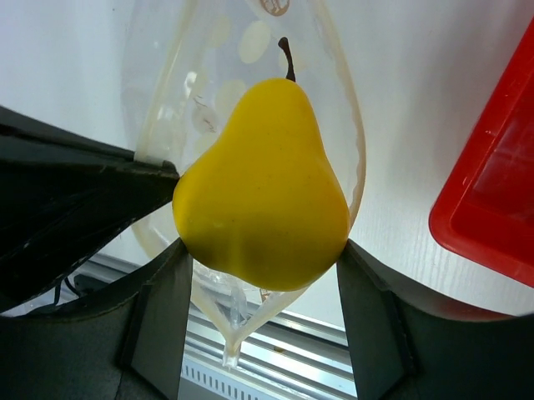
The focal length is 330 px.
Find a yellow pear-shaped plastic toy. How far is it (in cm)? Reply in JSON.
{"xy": [260, 208], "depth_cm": 11.3}
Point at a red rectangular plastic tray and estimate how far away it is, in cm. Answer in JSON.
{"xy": [482, 212], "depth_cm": 25.5}
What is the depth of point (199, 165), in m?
0.12
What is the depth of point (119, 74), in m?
0.41
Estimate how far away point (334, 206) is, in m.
0.12
